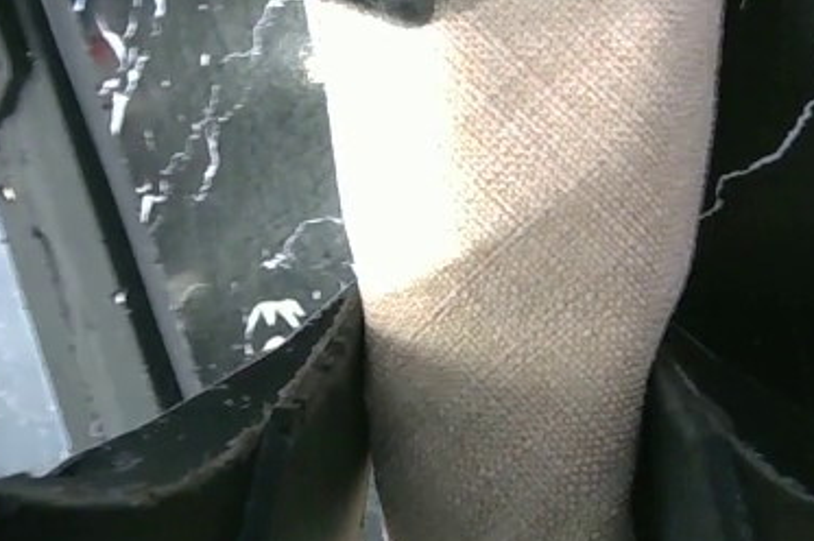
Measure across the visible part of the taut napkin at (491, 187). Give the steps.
Actual span ≈ 4.9 cm
Edges: (341, 187), (703, 187)
Span in the image = 703 − 341 = 362 px
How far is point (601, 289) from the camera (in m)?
0.106
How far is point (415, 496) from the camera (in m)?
0.117
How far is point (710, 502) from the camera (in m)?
0.082
